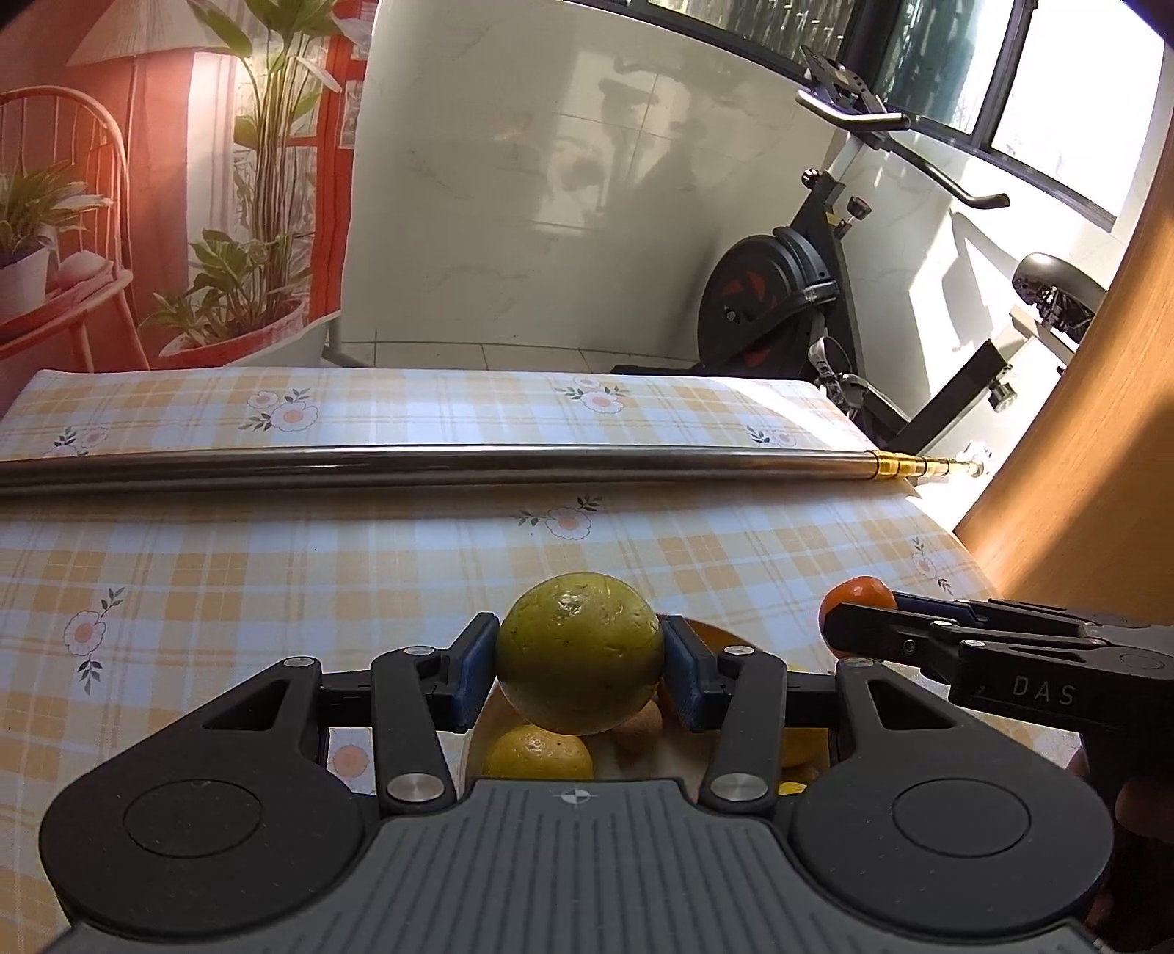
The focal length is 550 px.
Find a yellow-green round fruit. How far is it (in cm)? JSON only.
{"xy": [580, 647], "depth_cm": 11.8}
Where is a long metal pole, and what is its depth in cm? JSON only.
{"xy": [417, 465], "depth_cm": 33.8}
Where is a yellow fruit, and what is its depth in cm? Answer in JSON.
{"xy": [527, 750], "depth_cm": 19.9}
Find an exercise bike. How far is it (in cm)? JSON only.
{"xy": [776, 312], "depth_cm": 112.6}
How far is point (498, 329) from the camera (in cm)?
145.3
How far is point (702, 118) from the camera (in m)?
1.156
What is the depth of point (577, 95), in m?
1.054
